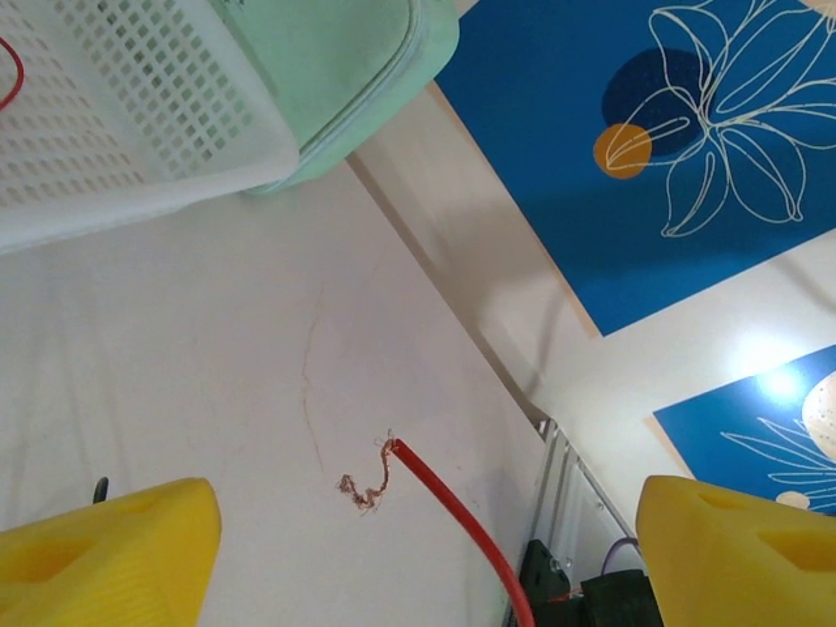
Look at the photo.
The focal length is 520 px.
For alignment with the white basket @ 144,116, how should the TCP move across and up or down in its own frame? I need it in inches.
8.1 in to the left, 1.6 in up.
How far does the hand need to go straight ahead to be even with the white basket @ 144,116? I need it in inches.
12.9 in.
